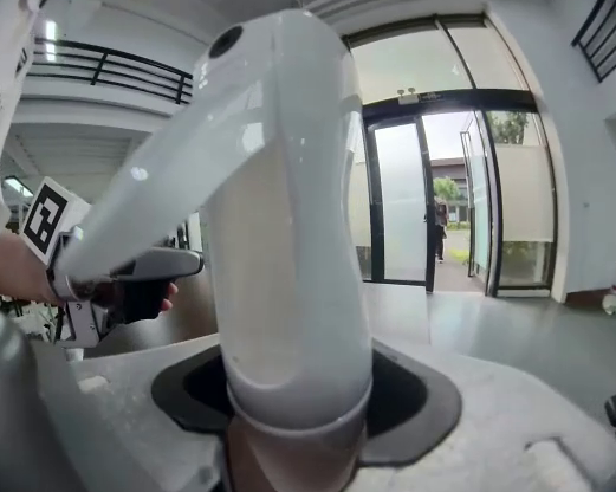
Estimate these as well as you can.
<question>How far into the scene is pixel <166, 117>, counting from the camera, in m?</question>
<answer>Approx. 1.61 metres.</answer>
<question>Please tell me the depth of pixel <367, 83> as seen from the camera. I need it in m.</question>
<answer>Approx. 2.06 metres.</answer>
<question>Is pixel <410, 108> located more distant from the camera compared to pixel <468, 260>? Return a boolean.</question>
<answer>False</answer>
